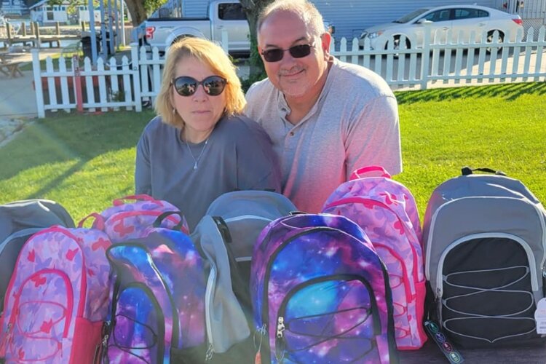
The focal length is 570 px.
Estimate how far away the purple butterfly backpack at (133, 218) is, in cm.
190.9
